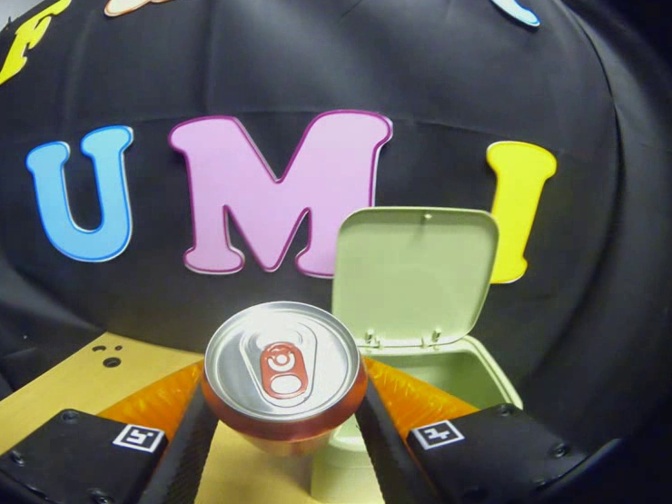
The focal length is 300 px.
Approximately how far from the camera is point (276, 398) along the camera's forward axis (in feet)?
0.27

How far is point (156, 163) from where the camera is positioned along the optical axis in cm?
39.8

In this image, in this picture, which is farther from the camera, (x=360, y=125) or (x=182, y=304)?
(x=182, y=304)

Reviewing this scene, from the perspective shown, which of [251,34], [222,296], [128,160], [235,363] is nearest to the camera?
[235,363]

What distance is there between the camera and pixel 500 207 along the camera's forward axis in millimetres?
439

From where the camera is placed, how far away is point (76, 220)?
1.356ft

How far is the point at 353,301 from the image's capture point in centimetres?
33.6

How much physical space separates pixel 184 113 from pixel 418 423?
0.50 meters

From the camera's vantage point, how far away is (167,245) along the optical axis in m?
0.47

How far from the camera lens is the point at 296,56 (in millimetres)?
343

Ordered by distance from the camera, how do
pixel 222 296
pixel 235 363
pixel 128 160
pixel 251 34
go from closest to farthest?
pixel 235 363 < pixel 251 34 < pixel 128 160 < pixel 222 296

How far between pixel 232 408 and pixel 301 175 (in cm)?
39.2

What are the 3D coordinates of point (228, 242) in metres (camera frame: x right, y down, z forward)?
(-0.181, -0.018, 0.469)

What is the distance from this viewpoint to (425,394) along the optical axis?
0.10 meters

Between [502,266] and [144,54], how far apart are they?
0.79m

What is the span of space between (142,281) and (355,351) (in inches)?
22.81

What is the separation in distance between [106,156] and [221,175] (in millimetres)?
236

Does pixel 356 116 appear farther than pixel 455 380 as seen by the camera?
Yes

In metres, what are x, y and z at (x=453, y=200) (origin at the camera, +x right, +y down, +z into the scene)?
(0.194, -0.091, 0.439)

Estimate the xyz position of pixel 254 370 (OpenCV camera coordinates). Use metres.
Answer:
(-0.026, 0.047, 0.091)

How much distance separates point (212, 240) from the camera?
0.46 meters

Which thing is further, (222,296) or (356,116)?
(222,296)

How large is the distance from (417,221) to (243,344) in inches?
9.63
